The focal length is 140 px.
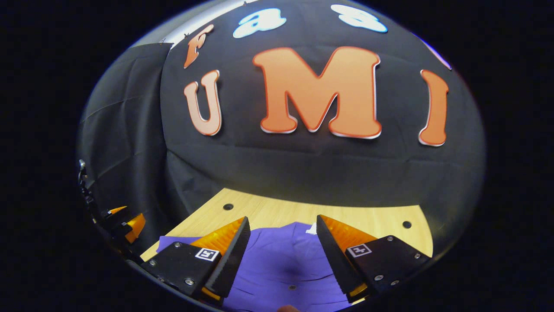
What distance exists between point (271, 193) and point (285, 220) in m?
0.170

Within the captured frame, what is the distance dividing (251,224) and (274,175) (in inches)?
9.84

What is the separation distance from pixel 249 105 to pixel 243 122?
0.241 feet

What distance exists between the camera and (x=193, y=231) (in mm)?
421

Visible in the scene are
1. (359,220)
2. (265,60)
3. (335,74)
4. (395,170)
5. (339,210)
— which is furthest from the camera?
(339,210)

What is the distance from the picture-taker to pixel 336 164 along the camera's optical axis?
43.0 cm

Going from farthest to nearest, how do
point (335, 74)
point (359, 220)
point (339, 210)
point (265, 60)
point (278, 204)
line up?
point (278, 204) > point (339, 210) > point (359, 220) > point (265, 60) > point (335, 74)

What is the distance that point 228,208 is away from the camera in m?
0.597

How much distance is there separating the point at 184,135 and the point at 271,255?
720 millimetres

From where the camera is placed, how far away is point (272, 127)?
42.8 cm

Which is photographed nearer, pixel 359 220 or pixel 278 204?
pixel 359 220

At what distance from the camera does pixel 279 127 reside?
418mm

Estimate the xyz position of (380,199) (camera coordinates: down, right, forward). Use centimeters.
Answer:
(19.5, 44.1, 45.2)

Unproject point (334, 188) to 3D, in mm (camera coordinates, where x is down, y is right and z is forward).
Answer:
(127, 218, 498)

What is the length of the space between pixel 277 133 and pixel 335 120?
0.186 meters

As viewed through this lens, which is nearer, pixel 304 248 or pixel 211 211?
pixel 304 248

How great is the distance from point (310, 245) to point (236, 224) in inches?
15.35

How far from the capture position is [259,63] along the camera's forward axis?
1.035 feet

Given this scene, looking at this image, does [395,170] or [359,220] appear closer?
[395,170]

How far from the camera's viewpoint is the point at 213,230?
44.8 cm

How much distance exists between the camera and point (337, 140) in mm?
380

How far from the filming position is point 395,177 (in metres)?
0.368

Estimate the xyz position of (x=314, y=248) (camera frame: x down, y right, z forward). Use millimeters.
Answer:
(334, 120, 359)
